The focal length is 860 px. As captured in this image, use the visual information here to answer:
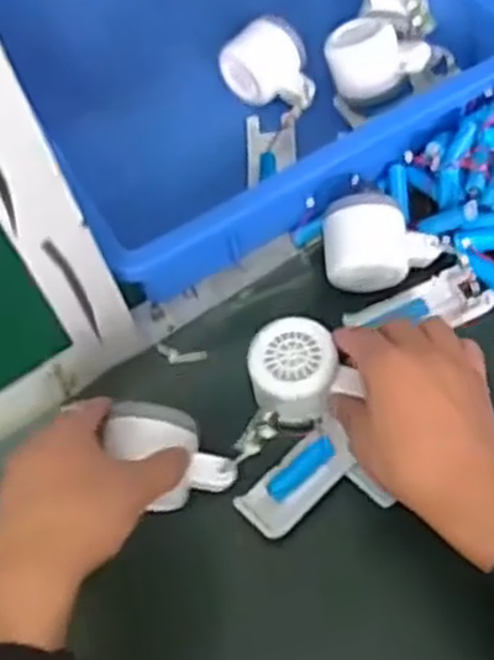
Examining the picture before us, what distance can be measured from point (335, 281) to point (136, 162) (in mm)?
208

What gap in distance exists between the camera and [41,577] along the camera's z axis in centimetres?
40.5

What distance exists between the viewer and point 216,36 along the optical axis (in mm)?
809

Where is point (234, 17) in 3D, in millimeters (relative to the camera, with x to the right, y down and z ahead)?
(-13, -306, 823)

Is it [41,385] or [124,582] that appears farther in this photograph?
[41,385]

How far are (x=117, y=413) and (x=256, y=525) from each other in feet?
0.370

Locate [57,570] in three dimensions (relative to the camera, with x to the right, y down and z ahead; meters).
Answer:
(-0.086, 0.109, 0.412)

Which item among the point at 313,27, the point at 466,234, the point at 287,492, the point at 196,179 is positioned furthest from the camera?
the point at 313,27

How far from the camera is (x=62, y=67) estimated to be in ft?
2.543

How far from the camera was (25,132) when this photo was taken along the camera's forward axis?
42.5cm

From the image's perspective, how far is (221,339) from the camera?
24.46 inches

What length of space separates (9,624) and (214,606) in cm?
18.2

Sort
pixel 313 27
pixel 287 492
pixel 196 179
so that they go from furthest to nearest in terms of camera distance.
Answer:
pixel 313 27 → pixel 196 179 → pixel 287 492

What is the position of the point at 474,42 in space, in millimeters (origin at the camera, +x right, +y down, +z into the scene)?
(192, -242, 694)

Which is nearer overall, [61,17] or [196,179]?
[196,179]

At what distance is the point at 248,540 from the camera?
54.9cm

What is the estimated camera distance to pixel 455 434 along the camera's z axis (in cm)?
45.6

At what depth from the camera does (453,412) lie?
18.27 inches

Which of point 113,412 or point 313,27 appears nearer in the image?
point 113,412

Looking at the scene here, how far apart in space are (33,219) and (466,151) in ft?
1.058

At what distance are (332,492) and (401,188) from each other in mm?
243

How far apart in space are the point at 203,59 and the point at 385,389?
43.6 centimetres

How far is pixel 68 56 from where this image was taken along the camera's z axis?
0.788 meters
